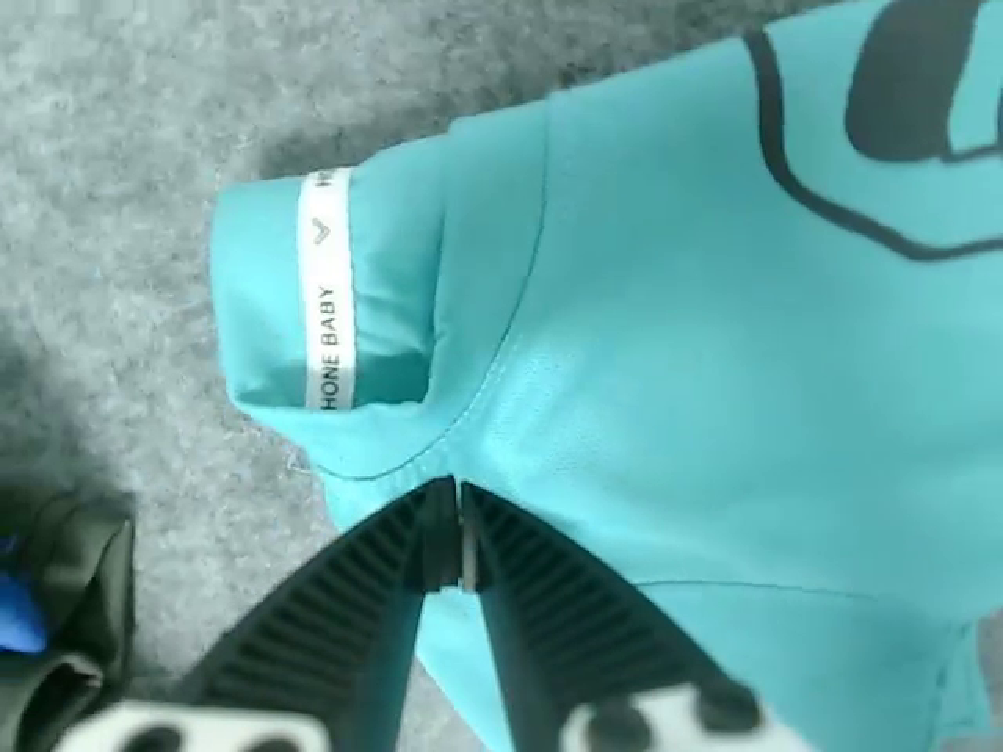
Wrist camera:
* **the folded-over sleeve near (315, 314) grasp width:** 66 mm
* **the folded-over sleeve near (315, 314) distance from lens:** 145 mm
